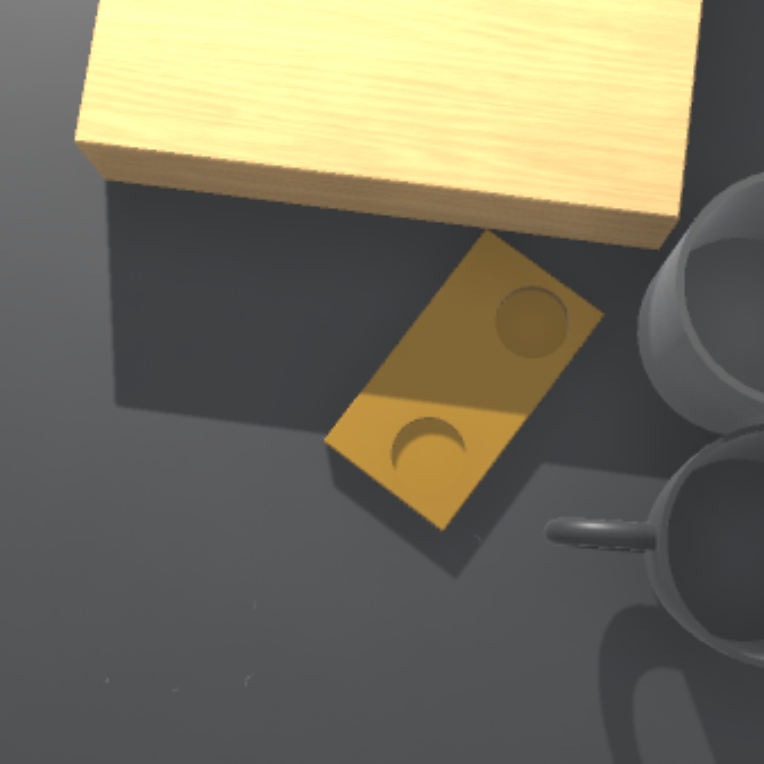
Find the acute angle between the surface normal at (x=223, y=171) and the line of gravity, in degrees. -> 89°.
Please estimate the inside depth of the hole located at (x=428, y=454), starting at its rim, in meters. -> 0.003 metres.
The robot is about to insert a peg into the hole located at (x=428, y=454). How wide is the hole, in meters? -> 0.030 metres.
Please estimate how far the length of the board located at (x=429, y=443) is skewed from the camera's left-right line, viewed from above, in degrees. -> 53°.
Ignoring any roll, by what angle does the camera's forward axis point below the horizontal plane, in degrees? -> 82°.
